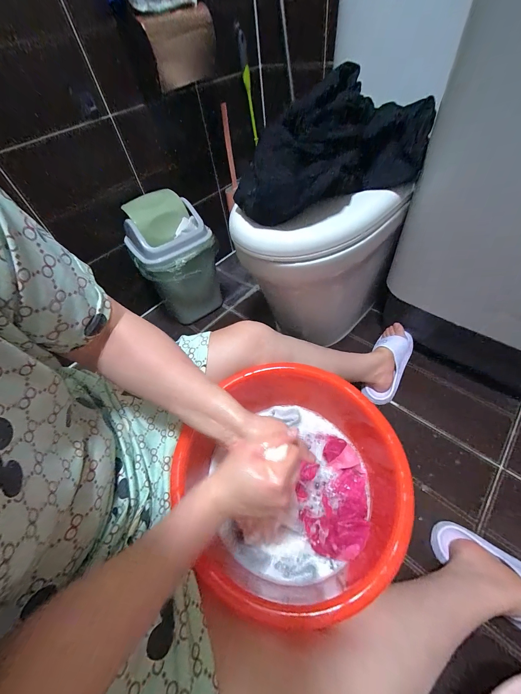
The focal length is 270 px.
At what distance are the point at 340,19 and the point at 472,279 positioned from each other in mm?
846

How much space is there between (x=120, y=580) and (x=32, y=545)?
84 mm

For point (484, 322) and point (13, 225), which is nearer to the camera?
point (13, 225)

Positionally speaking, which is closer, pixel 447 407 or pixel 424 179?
pixel 424 179

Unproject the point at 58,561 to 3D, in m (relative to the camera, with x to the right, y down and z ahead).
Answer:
(-0.225, 0.240, 0.303)

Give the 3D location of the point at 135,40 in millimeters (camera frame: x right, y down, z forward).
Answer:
(-316, -774, 684)

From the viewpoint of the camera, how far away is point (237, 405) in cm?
35.6

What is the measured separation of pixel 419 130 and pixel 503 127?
0.147 meters

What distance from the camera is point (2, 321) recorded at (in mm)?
245

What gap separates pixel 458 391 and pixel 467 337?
0.509 feet

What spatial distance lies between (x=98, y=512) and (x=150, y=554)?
0.402 feet

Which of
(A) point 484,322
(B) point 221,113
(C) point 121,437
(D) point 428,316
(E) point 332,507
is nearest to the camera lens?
(C) point 121,437

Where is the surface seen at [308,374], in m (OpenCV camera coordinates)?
(0.089, 0.050, 0.500)

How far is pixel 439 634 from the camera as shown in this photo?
39.0 centimetres

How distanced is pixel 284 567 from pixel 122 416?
1.173ft

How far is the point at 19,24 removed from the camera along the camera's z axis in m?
0.596

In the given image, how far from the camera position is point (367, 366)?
0.738 metres

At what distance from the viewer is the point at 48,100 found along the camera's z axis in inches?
27.20

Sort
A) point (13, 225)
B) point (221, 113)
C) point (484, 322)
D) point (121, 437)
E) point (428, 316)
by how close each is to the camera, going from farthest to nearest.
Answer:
point (221, 113) > point (428, 316) > point (484, 322) > point (121, 437) > point (13, 225)

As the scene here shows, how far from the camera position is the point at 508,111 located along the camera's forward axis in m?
0.496

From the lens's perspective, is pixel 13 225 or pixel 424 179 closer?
pixel 13 225

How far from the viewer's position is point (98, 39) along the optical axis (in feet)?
2.386

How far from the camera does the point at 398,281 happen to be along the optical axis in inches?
30.19
